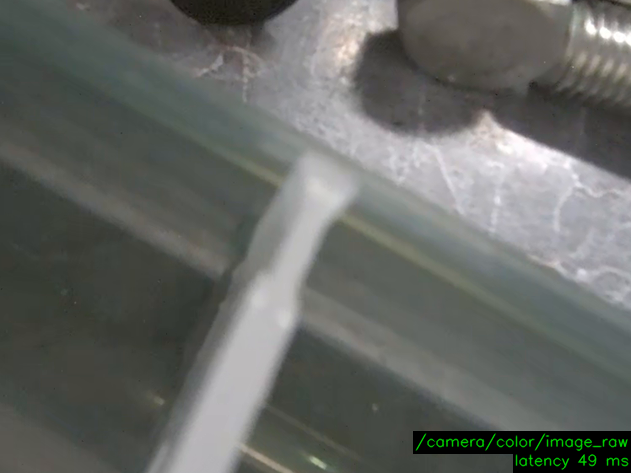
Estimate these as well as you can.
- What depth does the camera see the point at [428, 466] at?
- ~4 in
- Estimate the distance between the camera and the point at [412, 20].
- ~4 in
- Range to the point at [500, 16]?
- ~3 in
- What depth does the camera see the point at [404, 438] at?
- ~4 in
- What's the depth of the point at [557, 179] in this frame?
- ~4 in
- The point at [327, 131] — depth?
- ~4 in
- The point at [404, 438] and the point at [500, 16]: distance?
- ~2 in
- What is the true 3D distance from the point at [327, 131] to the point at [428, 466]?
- ~2 in
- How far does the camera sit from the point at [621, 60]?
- ~4 in
